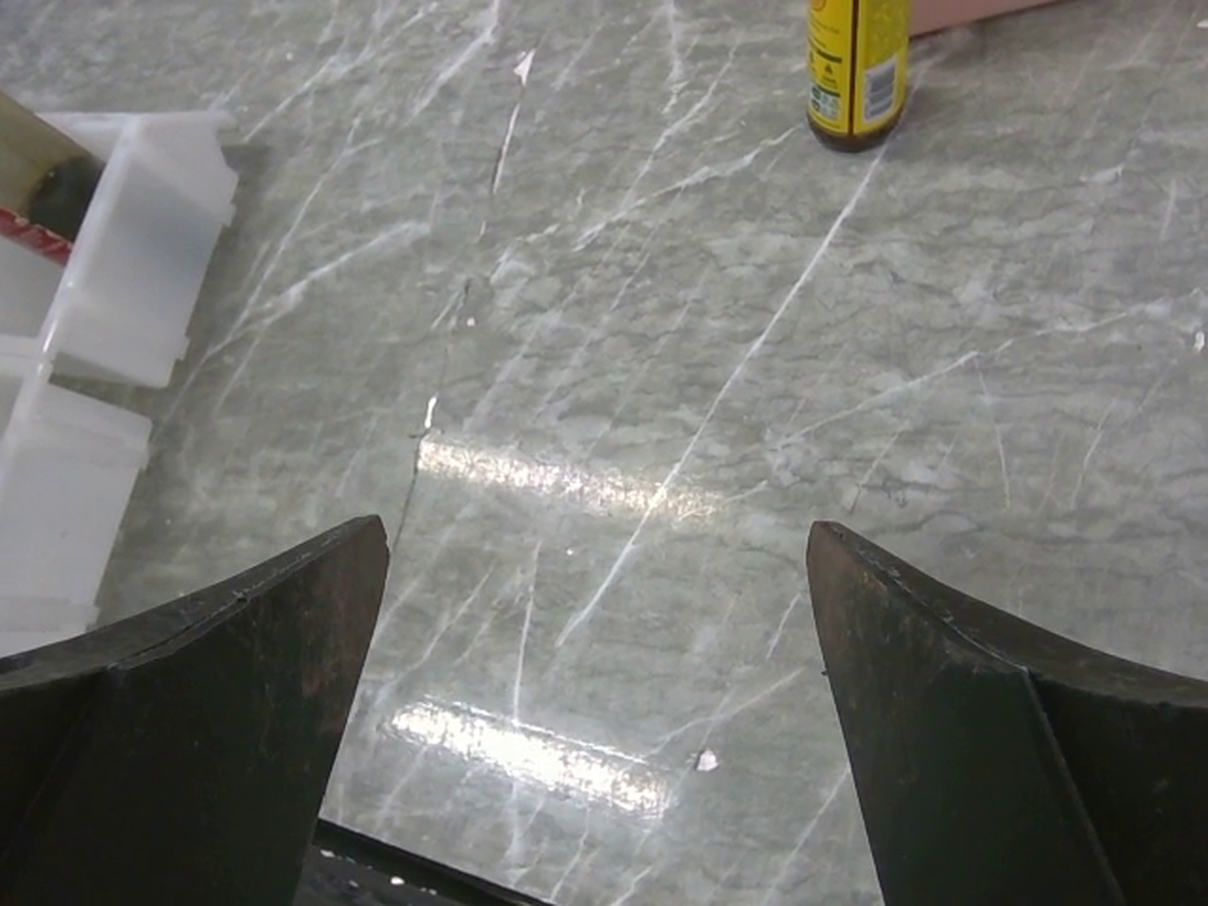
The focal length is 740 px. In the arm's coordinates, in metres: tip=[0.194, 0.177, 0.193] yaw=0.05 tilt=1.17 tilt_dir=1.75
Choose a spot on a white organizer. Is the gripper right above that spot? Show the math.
White organizer: pixel (106, 316)
Spot straight below the gripper: (740, 606)
Gap right in the image ≈ -0.322 m
Gap up in the image ≈ 0.154 m
Image right, in the arm's axes = (cos(yaw), sin(yaw)) = (cos(0.05), sin(0.05)) = (0.999, 0.050)
Image up, in the arm's axes = (-sin(yaw), cos(yaw)) = (-0.050, 0.999)
Move = gap right * image right + gap up * image up = -0.322 * (0.999, 0.050) + 0.154 * (-0.050, 0.999) = (-0.329, 0.138) m
Target = tip + move = (0.194, 0.177) + (-0.329, 0.138) = (-0.135, 0.315) m
Distance to move = sqrt((-0.329)^2 + 0.138^2) = 0.357 m
Lined up (within 0.02 m)? 0.357 >= 0.02, so no
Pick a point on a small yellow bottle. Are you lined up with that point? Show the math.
Small yellow bottle: pixel (857, 36)
Spot straight below the gripper: (740, 606)
Gap right in the image ≈ 0.069 m
Gap up in the image ≈ 0.216 m
Image right, in the arm's axes = (cos(yaw), sin(yaw)) = (cos(0.05), sin(0.05)) = (0.999, 0.050)
Image up, in the arm's axes = (-sin(yaw), cos(yaw)) = (-0.050, 0.999)
Move = gap right * image right + gap up * image up = 0.069 * (0.999, 0.050) + 0.216 * (-0.050, 0.999) = (0.058, 0.219) m
Target = tip + move = (0.194, 0.177) + (0.058, 0.219) = (0.252, 0.396) m
Distance to move = sqrt(0.058^2 + 0.219^2) = 0.227 m
Lined up (within 0.02 m)? 0.227 >= 0.02, so no
